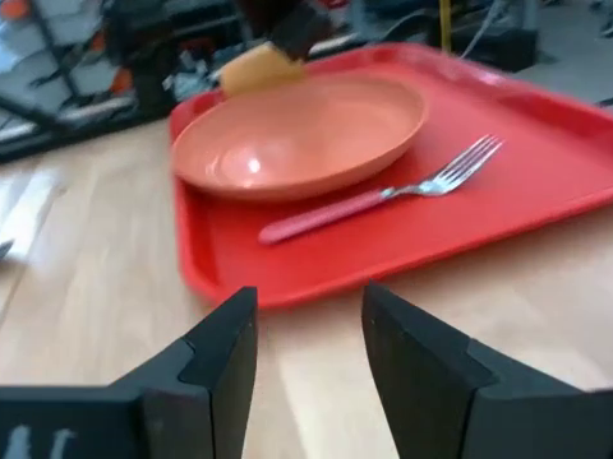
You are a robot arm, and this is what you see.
How much more must the gripper move forward for its fingers to be level with the plate @ x=296, y=139? -> 35.3 cm
Would a 10 cm advance of the TCP along its approach vector fall short of the fork? True or false? -> true
Robot self-check: advance 9 cm in gripper direction; still short of the bright red rectangular plastic tray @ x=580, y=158? True or false? -> true
Is the bright red rectangular plastic tray on the gripper's right or left side? -> right
Lateral offset, tool tip to the fork? -> right 13.1 cm
